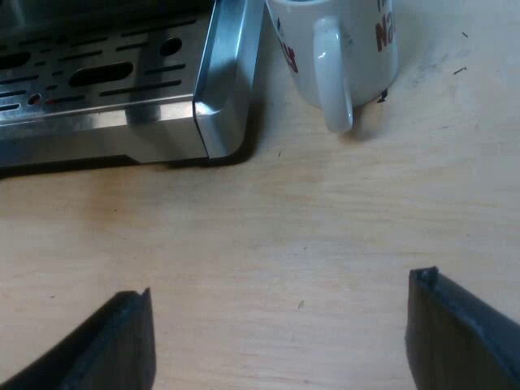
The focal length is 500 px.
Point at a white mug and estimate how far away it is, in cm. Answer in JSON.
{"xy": [338, 44], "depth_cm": 28.8}
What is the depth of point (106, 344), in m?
0.085
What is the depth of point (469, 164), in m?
0.315
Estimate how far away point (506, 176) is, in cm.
30.4
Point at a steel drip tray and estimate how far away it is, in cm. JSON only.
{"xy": [138, 80], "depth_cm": 36.3}
